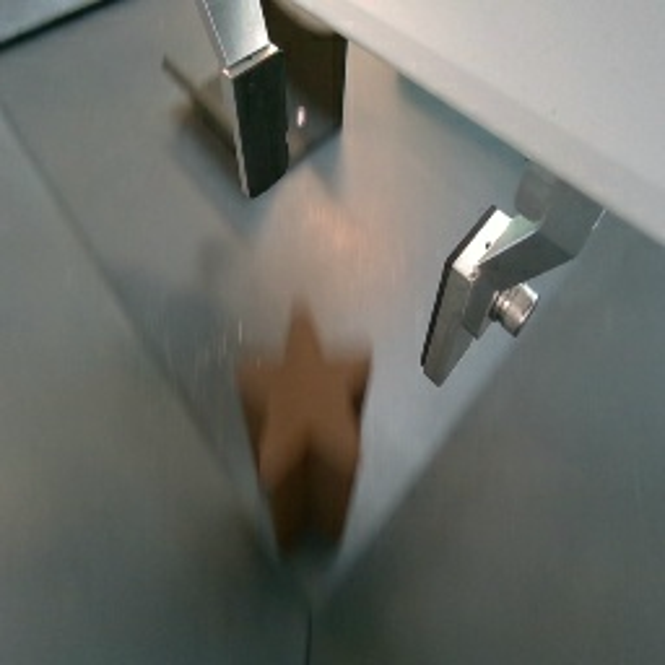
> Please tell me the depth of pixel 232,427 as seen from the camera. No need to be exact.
It's roughly 25 cm from the lens.
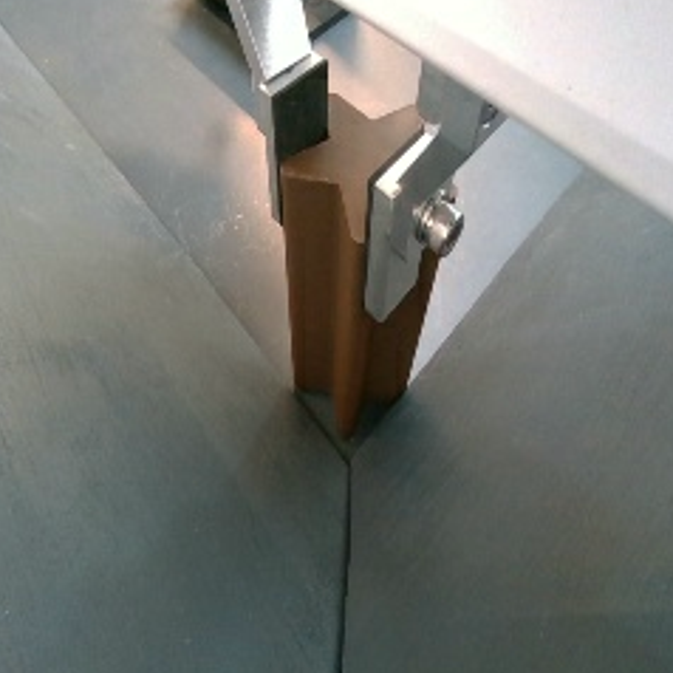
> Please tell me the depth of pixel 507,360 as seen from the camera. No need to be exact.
It's roughly 18 cm from the lens.
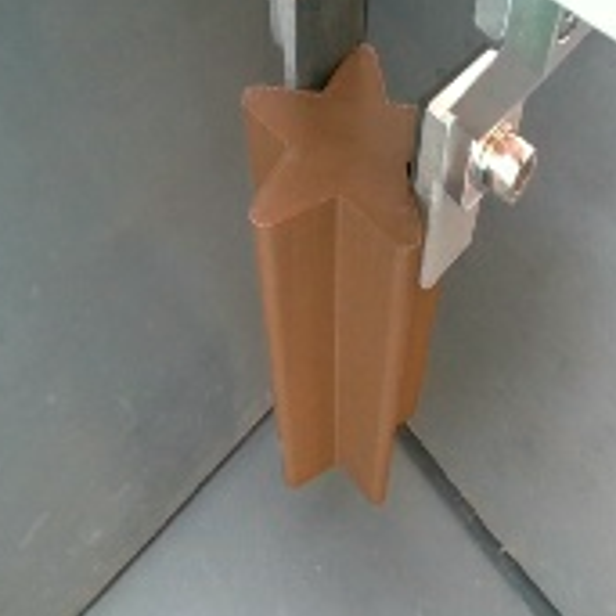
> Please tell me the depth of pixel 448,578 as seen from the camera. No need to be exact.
It's roughly 27 cm from the lens.
